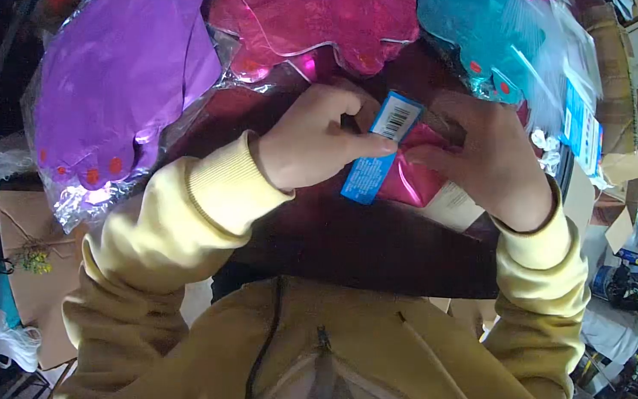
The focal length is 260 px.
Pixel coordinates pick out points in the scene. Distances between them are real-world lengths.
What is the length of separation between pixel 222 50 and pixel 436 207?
10.19 inches

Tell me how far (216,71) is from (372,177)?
6.91 inches

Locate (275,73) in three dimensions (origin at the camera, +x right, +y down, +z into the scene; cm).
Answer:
(-4.4, -12.3, 23.4)

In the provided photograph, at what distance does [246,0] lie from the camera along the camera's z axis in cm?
19.3

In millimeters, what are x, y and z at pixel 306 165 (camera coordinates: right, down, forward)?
(-7, -21, 162)

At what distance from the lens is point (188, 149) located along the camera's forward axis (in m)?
0.231

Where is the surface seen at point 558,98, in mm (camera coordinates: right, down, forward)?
(365, -143, 253)

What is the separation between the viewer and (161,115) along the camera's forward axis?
8.14 inches

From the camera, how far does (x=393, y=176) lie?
8.79 inches

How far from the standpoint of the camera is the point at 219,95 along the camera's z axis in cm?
22.4

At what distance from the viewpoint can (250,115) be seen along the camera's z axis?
23.8 centimetres

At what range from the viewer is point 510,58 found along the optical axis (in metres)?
0.234

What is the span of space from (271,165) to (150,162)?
0.149 metres

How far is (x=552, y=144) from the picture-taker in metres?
0.279

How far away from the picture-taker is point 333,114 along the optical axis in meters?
0.176
